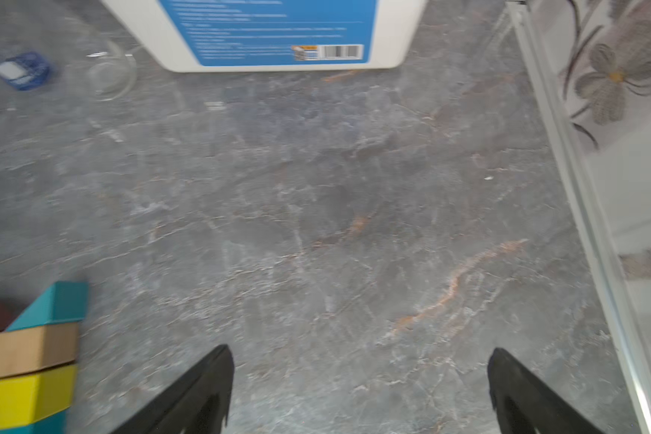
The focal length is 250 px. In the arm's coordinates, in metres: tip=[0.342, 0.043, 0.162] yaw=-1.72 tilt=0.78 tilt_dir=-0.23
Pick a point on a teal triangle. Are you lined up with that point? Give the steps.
Teal triangle: at (61, 305)
Where the gripper would land if lowered vertically: (345, 328)
Error right in the picture ≈ -0.228 m
Error up in the picture ≈ 0.017 m
Picture right, in the arm's axes = (cos(yaw), sin(yaw)) = (cos(-1.72), sin(-1.72)) = (-0.149, -0.989)
Picture up, in the arm's axes = (-sin(yaw), cos(yaw)) = (0.989, -0.149)
Move = error right × picture right + error up × picture up = -0.228 × (-0.149, -0.989) + 0.017 × (0.989, -0.149) = (0.051, 0.223) m
New position = tip + move = (0.342, 0.043) + (0.051, 0.223) = (0.393, 0.266) m
Distance to move = √(0.051² + 0.223²) = 0.229 m
Lined up (within 0.02 m)? 0.229 ≥ 0.02, so no
